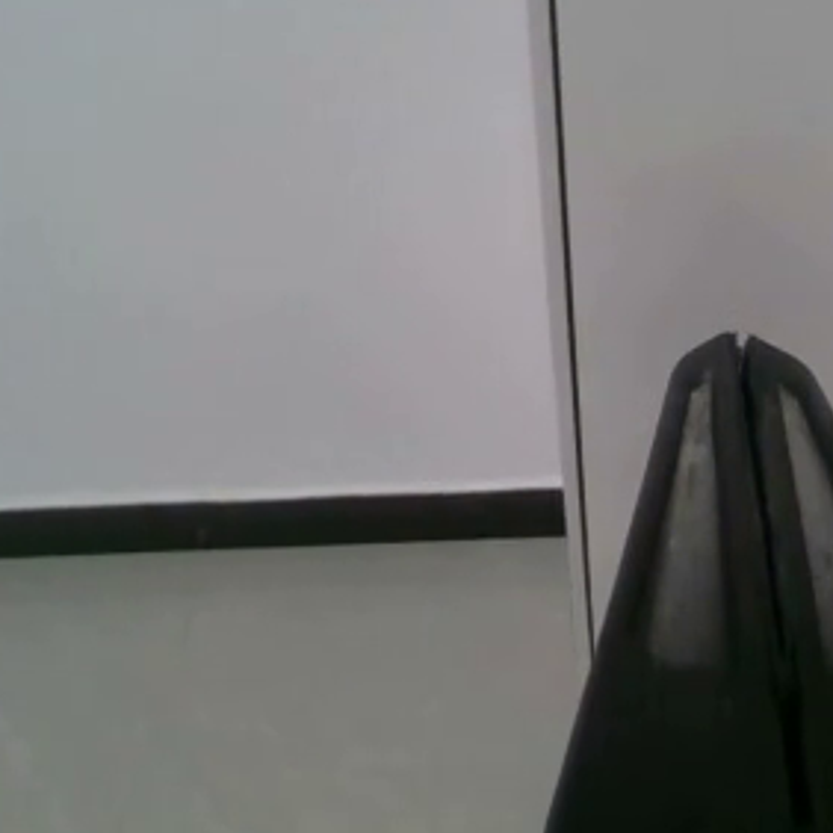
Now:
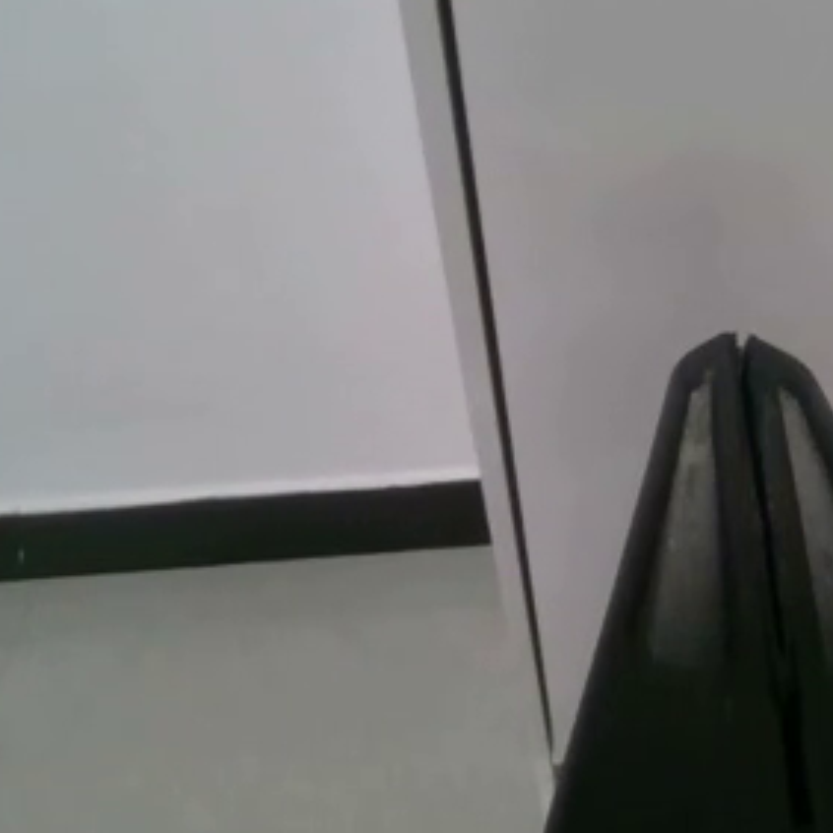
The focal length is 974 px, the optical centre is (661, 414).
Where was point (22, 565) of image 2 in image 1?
[203, 539]
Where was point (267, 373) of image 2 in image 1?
[398, 409]
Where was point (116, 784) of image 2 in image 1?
[283, 697]
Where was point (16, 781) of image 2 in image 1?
[212, 692]
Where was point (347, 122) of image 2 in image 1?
[473, 250]
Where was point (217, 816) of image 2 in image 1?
[355, 721]
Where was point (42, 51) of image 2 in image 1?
[281, 204]
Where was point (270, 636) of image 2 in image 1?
[386, 598]
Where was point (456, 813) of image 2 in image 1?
[524, 726]
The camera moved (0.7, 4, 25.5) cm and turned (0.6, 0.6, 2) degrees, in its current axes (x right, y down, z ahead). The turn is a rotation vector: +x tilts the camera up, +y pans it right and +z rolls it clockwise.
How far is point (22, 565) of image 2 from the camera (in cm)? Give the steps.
Match in image 1: (203, 539)
Lens distortion: small
Corrected for the turn = (203, 539) rotated by (-0.6, -0.6, -2) degrees = (195, 566)
Shift in x = 195 - 22 = 173 px
Pixels from centre = 195 - 661 = -466 px
Depth = (focal length · move right - pixels from centre · move ahead) / shift = (974 · 0.7 - (-466) · 25.5) / 173 = (681.8 - (-11883)) / 173 = 12564.8 / 173 = 72.6 cm
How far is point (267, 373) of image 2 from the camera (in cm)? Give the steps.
Match in image 1: (398, 409)
Lens distortion: small
Corrected for the turn = (398, 409) rotated by (-0.6, -0.6, -2) degrees = (387, 429)
Shift in x = 387 - 267 = 120 px
Pixels from centre = 387 - 661 = -274 px
Depth = (focal length · move right - pixels from centre · move ahead) / shift = (974 · 0.7 - (-274) · 25.5) / 120 = (681.8 - (-6987)) / 120 = 7668.8 / 120 = 63.9 cm
